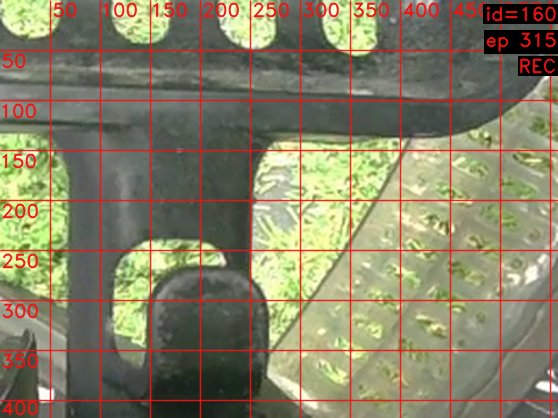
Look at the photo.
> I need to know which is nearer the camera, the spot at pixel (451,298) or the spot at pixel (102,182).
The spot at pixel (102,182).
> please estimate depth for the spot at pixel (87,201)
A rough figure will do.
0.11m.
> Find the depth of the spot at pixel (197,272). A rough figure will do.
0.10m.
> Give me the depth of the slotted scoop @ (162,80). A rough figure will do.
0.11m.
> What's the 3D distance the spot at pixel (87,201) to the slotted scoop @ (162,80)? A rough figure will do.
0.02m.
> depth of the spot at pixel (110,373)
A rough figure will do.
0.11m.
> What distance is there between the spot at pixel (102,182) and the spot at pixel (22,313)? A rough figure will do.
0.21m.
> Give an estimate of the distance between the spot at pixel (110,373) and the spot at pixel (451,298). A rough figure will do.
0.19m.
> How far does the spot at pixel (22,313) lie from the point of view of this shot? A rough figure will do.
0.29m.
